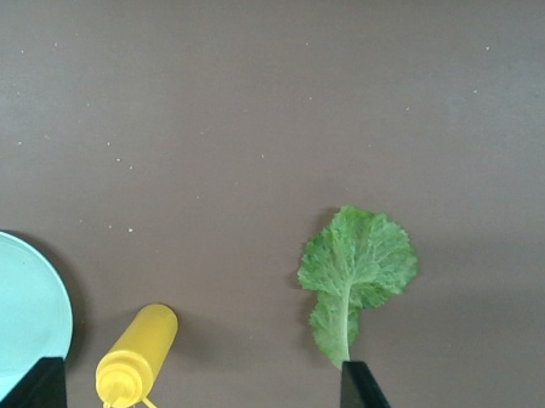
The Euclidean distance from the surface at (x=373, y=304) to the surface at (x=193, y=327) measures eight inches.
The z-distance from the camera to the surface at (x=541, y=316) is twenty-one inches.
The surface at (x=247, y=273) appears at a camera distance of twenty inches.
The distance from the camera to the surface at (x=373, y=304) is twenty-one inches.
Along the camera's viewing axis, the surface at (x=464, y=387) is twenty-one inches out.
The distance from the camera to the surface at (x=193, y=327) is twenty inches.
